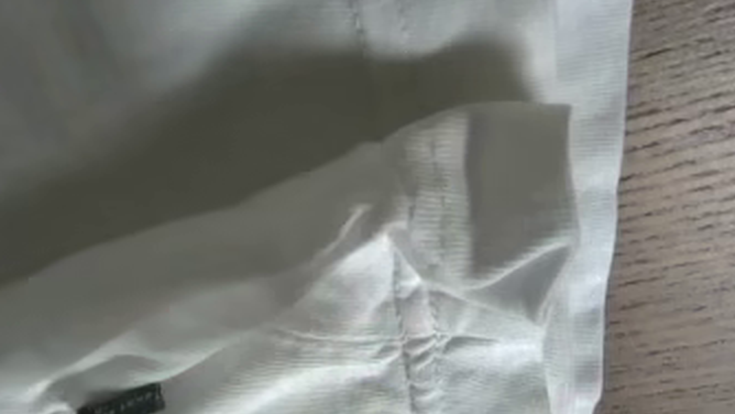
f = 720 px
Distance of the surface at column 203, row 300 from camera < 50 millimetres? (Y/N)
N
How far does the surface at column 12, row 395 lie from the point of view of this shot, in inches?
4.7 inches
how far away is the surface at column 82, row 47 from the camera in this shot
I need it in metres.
0.101 metres
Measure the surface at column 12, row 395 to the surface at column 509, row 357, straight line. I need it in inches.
3.5 inches
